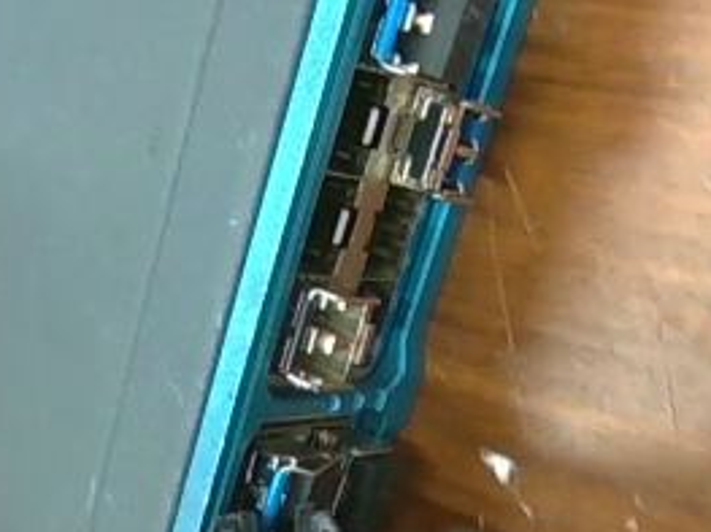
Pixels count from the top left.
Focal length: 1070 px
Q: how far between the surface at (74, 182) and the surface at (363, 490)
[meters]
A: about 0.064 meters
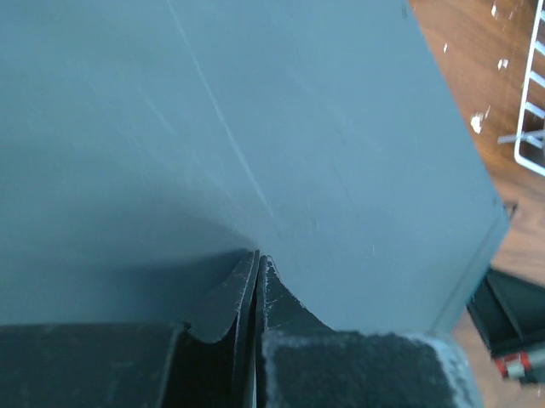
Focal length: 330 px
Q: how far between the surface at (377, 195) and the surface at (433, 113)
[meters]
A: about 0.072 meters
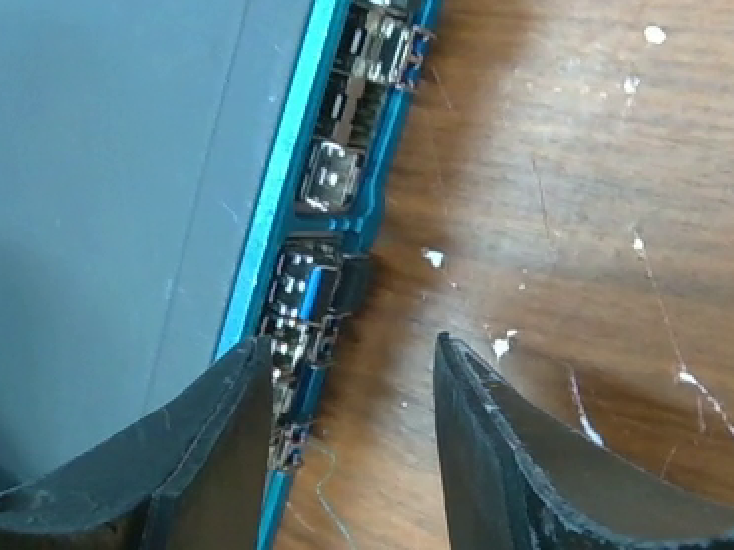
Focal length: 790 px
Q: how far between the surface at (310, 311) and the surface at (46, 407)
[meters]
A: about 0.080 meters
